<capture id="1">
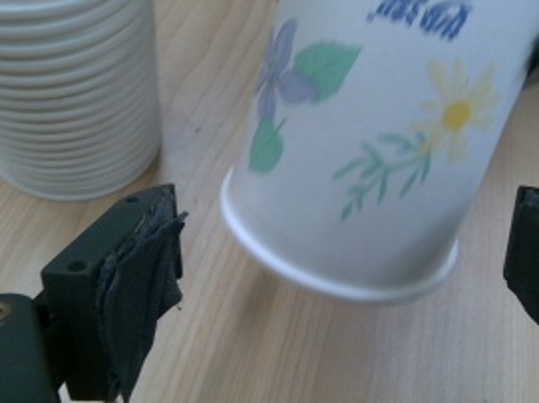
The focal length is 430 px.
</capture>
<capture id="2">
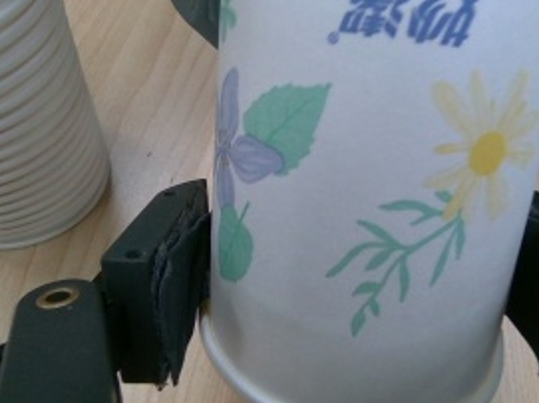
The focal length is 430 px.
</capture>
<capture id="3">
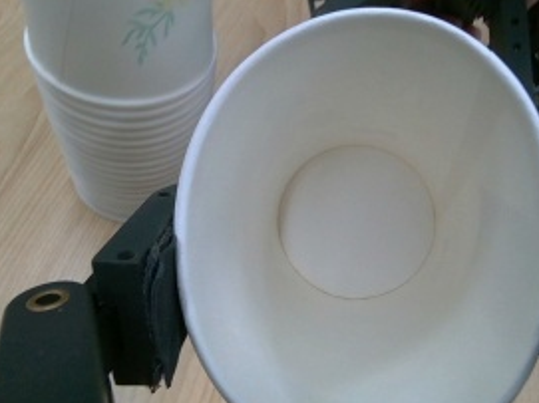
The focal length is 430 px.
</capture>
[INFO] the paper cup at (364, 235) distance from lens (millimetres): 138
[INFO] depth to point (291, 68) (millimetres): 88
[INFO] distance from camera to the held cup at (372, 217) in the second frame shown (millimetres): 60
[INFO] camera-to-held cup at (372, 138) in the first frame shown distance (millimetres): 84
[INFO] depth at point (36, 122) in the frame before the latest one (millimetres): 134
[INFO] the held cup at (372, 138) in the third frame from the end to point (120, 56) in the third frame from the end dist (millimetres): 91
